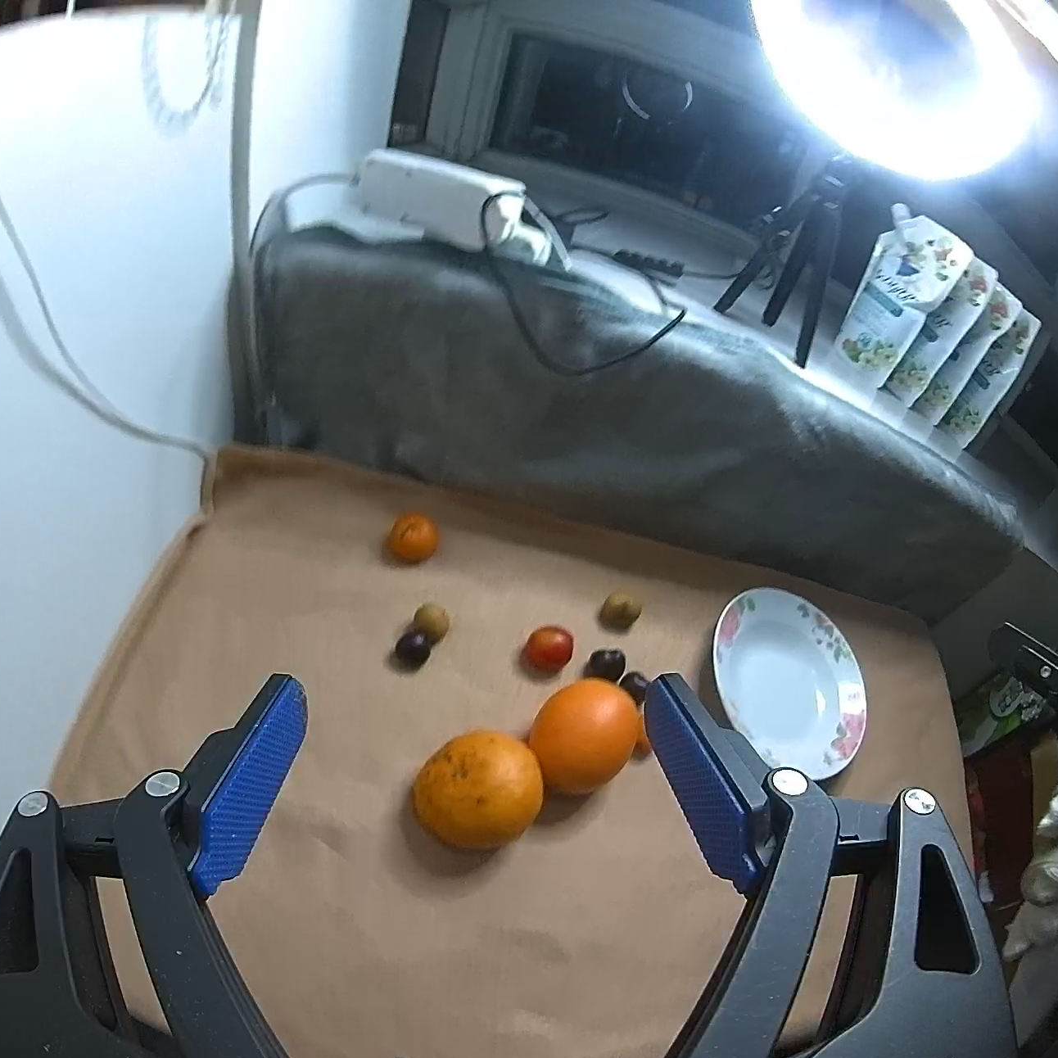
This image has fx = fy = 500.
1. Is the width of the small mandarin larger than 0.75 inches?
yes
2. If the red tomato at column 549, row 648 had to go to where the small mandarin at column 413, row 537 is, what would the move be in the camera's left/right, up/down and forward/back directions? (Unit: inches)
3.8 inches left, then 3.0 inches up, then 1.3 inches forward
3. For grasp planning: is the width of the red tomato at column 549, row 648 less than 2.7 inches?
yes
